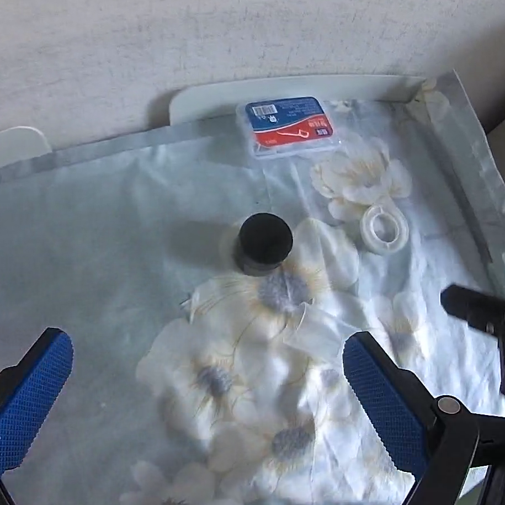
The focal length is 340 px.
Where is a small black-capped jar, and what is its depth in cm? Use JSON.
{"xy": [262, 243], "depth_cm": 21.3}
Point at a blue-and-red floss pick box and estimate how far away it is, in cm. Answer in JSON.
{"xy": [287, 127], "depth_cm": 25.5}
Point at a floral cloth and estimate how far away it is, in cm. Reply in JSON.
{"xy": [198, 397], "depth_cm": 19.6}
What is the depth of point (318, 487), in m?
0.177
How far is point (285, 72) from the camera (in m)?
0.231
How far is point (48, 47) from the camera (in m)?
0.162
